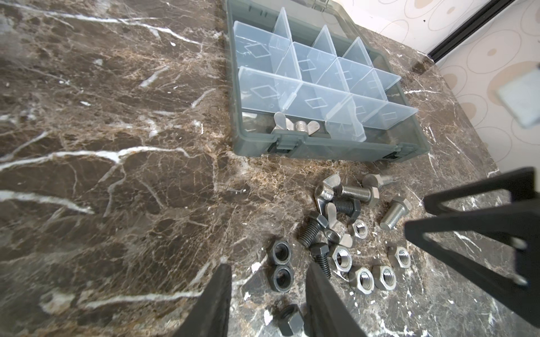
1. does the gripper's pointing line pass within 4.1 cm of the grey translucent organiser box seen at x=321, y=147
a: Yes
b: No
b
2. How far does the TCP still need to travel forward to reach the level of the grey translucent organiser box seen at x=321, y=147?
a: 14.0 cm
b: 6.4 cm
a
